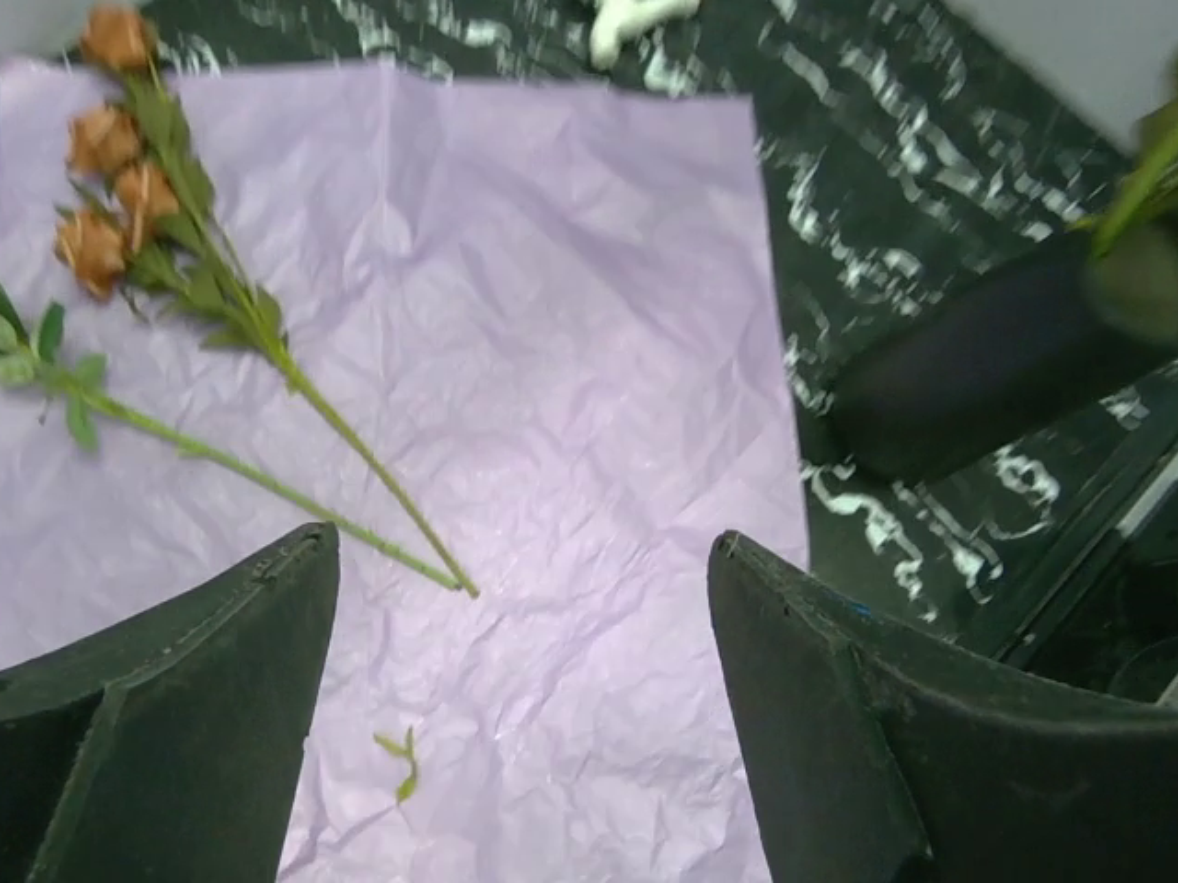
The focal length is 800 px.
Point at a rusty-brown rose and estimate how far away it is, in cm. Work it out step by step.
Location: (89, 243)
Edges: (72, 271), (119, 230)
Apparent span = sqrt((119 - 72)**2 + (271 - 230)**2) = 62 px
Real span ~ 3.7 cm
Depth = focal length * real span / apparent span = 800 * 3.7 / 62 = 47.7 cm
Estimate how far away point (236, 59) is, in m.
0.560
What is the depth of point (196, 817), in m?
0.088
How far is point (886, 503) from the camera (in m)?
0.519
